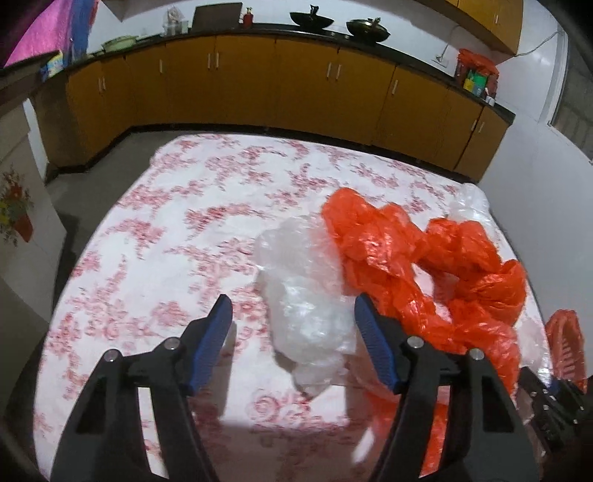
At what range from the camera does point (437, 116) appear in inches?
47.29

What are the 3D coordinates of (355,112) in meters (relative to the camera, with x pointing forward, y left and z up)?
(1.288, -0.398, 0.852)

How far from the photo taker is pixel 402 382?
0.189ft

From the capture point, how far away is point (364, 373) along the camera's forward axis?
10.7 centimetres

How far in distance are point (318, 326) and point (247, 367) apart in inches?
2.04

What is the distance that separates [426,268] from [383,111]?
4.815 feet

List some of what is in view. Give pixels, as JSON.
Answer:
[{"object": "orange bags", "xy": [426, 259]}, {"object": "crumpled clear plastic wad", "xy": [304, 296]}]

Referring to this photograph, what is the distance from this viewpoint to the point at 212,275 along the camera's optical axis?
0.154 m

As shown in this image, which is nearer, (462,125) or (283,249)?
(283,249)

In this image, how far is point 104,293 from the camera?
0.124 m

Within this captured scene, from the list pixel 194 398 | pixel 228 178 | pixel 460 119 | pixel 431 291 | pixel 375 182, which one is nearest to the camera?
pixel 194 398

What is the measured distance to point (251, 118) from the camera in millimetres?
1350

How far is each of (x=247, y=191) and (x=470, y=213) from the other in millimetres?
243

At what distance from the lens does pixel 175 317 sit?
0.128m

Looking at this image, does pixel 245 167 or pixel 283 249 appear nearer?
pixel 283 249

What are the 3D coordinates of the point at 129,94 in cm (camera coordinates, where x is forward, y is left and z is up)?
(108.0, 124.2, 110.8)

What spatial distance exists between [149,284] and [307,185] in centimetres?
18.2

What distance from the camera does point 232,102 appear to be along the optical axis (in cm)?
125.5
